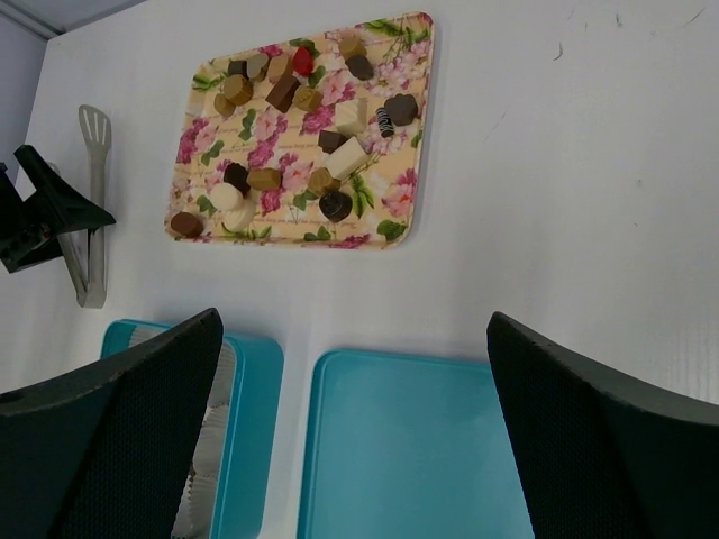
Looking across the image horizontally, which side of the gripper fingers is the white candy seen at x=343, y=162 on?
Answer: Left.
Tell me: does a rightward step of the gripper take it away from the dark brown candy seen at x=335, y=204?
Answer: Yes.
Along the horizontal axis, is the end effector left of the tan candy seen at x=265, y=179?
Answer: No.
